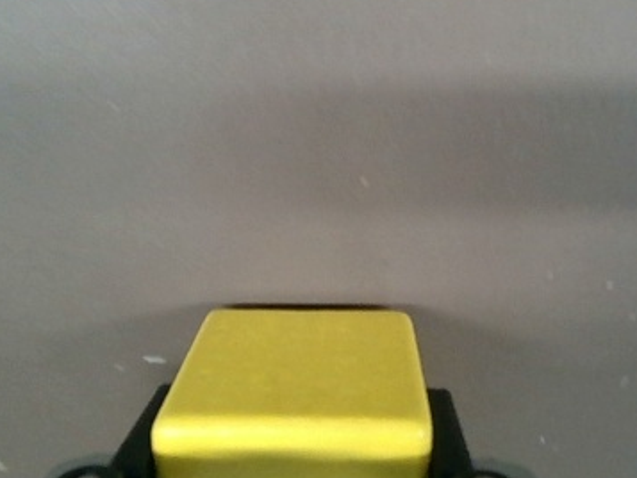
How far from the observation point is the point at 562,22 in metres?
0.154

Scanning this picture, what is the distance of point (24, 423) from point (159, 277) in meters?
0.057

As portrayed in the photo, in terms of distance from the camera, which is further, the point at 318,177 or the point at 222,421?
the point at 318,177

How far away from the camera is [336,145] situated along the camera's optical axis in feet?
0.545

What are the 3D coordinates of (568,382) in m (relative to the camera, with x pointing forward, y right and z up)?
(0.183, 0.066, -0.038)

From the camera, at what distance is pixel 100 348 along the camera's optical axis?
18.6cm

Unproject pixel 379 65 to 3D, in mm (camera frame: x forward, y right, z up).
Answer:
(160, 14, 41)

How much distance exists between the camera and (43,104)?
0.166m

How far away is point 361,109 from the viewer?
6.42 inches

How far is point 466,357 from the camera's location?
0.182 meters

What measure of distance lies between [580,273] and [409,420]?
0.238ft

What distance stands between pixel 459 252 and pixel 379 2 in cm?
6.4

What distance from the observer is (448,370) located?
18.3 centimetres

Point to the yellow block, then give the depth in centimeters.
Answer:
(293,450), 12.6 centimeters

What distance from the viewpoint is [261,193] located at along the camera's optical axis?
17.1 centimetres

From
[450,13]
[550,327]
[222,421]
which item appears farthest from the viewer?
[550,327]

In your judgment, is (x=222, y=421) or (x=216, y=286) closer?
(x=222, y=421)

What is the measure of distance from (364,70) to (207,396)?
0.264ft
